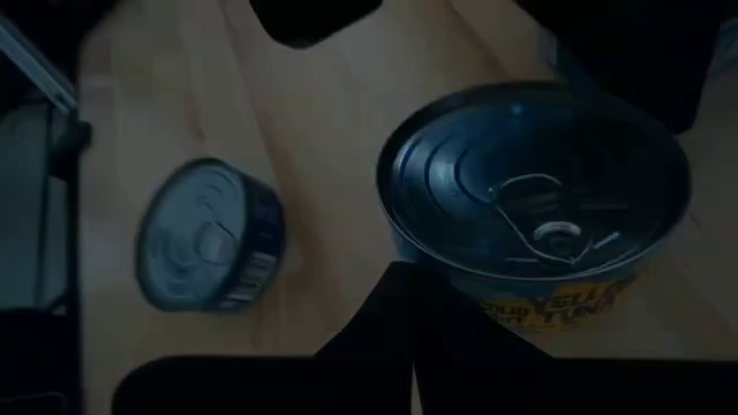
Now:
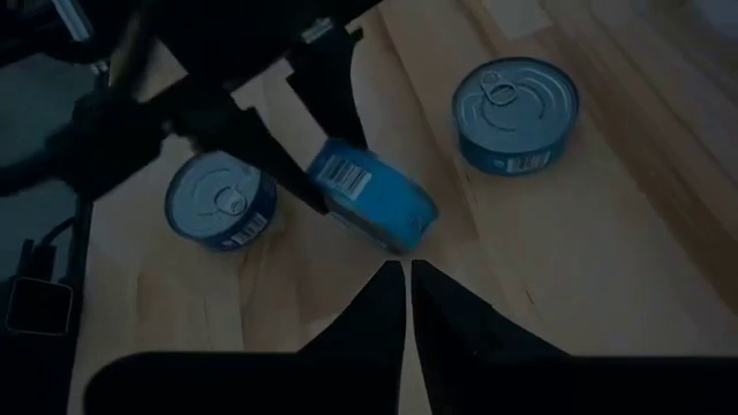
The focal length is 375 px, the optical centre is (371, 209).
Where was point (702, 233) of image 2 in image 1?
out of view
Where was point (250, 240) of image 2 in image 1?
[260, 291]
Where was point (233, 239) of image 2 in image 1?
[233, 297]
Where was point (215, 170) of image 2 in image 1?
[189, 201]
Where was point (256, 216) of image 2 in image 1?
[255, 257]
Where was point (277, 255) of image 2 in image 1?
[300, 306]
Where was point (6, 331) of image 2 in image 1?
out of view
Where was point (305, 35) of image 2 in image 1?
out of view
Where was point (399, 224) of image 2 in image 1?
moved
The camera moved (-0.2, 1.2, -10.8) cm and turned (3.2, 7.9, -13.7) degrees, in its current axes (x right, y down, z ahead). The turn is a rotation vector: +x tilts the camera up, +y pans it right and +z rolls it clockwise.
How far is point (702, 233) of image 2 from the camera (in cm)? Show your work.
In image 1: out of view, so can't triangulate
Depth by eye ≈ 22.9 cm
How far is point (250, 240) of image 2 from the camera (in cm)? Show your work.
In image 1: (260, 291)
Lens distortion: small
Without the rotation = (260, 291) rotated by (-3.2, -7.9, 13.7) degrees = (179, 281)
Shift in x = 179 − 250 = -71 px
Pixels from centre = 179 − 371 = -192 px
Depth = (focal length × move right − pixels from centre × move ahead) / shift = (375 × (-0.2) − (-192) × (-10.8)) / (-71) = (-75 − 2073.6) / (-71) = -2148.6 / (-71) = 30.3 cm
